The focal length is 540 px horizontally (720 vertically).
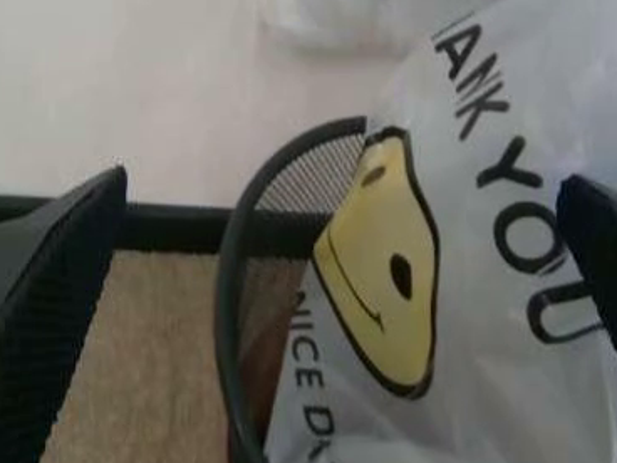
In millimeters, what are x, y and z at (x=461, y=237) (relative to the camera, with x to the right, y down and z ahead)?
(64, 2, 230)

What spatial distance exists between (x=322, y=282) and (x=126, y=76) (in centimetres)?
25.5

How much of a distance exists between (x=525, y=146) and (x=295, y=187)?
0.464 ft

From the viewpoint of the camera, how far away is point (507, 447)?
0.221 m

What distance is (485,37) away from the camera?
246 mm

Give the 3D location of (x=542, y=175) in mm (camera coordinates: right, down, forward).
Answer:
(87, -16, 204)

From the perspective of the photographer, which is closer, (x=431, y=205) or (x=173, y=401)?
(x=431, y=205)

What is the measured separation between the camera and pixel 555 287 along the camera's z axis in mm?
201

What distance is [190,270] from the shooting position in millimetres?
583

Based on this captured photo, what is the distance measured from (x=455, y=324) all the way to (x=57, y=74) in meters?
0.373

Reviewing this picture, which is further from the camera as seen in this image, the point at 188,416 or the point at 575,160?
the point at 188,416

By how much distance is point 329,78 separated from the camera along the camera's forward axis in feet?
1.615

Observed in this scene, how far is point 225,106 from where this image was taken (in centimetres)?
49.5

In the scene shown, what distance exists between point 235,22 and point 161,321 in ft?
0.781

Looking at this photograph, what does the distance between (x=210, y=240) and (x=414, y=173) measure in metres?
0.366

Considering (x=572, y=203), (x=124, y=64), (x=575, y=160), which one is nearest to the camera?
(x=572, y=203)

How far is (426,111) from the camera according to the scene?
0.856 feet

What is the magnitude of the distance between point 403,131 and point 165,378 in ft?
1.112

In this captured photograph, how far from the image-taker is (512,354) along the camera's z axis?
0.702ft

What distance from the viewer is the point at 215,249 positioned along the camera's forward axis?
593 millimetres

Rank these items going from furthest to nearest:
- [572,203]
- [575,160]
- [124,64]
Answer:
[124,64], [575,160], [572,203]

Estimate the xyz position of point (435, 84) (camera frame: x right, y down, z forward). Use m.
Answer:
(0.062, -0.054, 0.264)

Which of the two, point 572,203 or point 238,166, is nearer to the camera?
point 572,203
